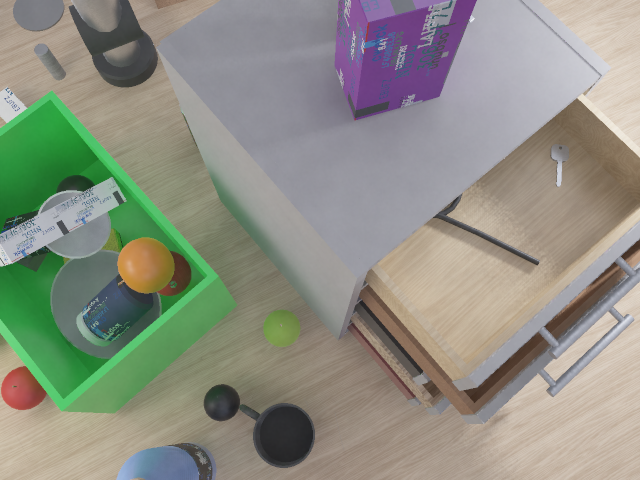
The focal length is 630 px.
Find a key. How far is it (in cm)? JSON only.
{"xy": [559, 158], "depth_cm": 71.6}
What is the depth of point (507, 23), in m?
0.666
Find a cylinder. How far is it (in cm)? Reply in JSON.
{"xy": [49, 61], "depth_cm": 111.3}
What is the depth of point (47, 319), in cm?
104.4
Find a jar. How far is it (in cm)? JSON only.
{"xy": [112, 312], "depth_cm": 95.1}
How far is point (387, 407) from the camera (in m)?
1.013
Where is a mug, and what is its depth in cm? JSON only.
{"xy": [282, 434], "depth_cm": 99.6}
